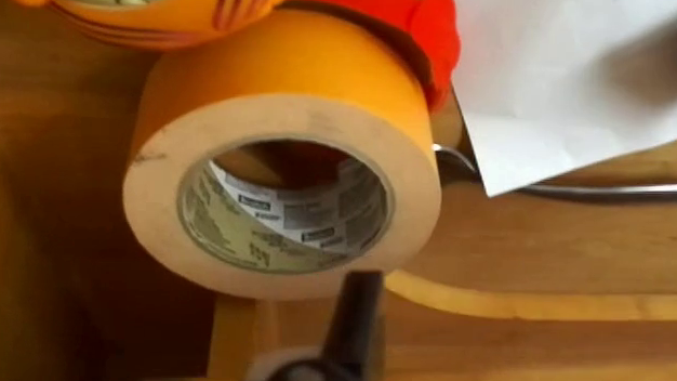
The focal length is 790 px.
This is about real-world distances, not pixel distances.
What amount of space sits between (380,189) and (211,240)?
0.070 m

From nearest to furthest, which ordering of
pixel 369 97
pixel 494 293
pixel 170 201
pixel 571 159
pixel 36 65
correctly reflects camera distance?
1. pixel 369 97
2. pixel 170 201
3. pixel 36 65
4. pixel 571 159
5. pixel 494 293

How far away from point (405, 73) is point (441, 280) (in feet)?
0.631

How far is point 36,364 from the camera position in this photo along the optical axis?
39.6 cm

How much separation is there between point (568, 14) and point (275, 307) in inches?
9.75

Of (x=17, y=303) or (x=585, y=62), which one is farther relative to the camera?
(x=17, y=303)

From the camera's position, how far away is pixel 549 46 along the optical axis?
0.309 metres

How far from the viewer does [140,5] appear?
9.02 inches

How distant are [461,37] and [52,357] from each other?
259mm

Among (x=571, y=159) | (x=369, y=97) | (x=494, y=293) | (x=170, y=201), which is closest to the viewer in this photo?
(x=369, y=97)

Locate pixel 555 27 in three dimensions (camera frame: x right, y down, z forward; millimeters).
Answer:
(84, -63, 301)

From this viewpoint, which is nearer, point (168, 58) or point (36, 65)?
point (168, 58)

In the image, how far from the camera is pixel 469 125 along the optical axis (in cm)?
35.4

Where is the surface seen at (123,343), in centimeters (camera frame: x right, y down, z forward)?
(-12.8, 9.3, 50.0)

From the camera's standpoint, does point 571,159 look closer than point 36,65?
No

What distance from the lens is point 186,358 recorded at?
0.509 m

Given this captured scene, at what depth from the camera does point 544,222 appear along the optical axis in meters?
0.420

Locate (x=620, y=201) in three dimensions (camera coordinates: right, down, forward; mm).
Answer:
(141, 5, 382)

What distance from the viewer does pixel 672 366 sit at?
1.615 feet

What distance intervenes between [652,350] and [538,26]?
11.40 inches

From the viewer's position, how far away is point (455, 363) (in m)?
0.498

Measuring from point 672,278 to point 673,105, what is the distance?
16.7cm

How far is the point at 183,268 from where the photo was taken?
0.329 meters
